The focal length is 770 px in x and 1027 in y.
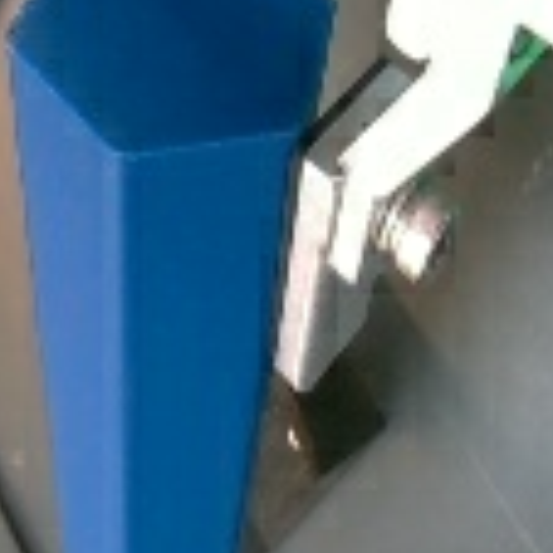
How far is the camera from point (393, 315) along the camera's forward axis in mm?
351

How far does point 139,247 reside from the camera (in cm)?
10.9

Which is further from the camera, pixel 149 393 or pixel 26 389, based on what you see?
pixel 26 389

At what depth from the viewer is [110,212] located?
10.6cm

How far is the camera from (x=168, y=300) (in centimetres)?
11.7

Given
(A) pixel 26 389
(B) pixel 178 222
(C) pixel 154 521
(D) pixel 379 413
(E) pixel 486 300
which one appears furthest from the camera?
(A) pixel 26 389

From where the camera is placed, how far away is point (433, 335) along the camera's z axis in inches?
13.52

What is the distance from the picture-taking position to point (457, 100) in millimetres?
100

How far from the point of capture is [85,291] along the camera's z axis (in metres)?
0.121

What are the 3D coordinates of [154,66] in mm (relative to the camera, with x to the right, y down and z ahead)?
(-18, -23, 114)

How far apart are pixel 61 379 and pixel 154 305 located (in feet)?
0.112

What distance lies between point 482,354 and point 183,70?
0.246 metres

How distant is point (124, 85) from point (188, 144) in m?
0.014

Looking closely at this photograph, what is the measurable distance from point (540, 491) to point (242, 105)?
0.258 m

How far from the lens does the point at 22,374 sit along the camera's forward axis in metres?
0.456

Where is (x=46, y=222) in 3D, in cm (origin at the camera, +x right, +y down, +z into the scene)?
(-3.8, -0.7, 12.2)

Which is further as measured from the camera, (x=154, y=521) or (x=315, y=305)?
(x=154, y=521)

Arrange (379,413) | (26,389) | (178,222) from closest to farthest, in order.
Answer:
(178,222) → (379,413) → (26,389)

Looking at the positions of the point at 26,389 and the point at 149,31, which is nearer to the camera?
the point at 149,31

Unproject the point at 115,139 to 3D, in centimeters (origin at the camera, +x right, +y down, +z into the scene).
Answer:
(-2.2, -1.4, 10.2)

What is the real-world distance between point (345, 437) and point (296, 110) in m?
0.219

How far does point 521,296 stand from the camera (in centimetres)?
32.7
